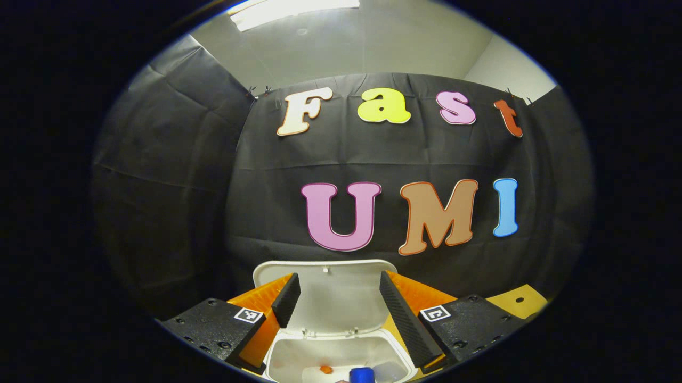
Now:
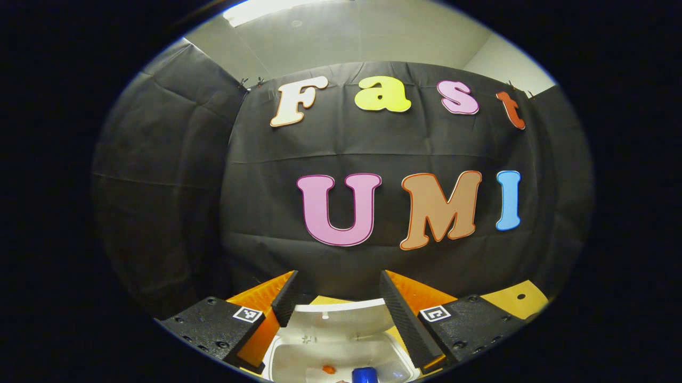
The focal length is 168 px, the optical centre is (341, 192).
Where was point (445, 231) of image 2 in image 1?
[443, 237]
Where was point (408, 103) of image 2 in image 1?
[408, 115]
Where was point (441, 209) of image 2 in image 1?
[439, 217]
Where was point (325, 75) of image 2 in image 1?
[329, 86]
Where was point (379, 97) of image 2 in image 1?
[381, 108]
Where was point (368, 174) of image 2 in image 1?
[369, 182]
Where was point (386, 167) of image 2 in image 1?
[386, 176]
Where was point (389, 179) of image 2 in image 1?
[389, 188]
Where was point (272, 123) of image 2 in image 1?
[278, 132]
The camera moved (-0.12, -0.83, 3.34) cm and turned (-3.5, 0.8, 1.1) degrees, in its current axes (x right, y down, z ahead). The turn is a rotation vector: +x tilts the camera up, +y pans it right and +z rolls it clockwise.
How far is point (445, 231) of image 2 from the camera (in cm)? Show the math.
Match in image 1: (443, 237)
Lens distortion: too large to triangulate
Depth by eye ≈ 51.1 cm
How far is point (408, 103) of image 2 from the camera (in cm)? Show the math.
Match in image 1: (408, 115)
Lens distortion: too large to triangulate
Depth by eye ≈ 54.2 cm
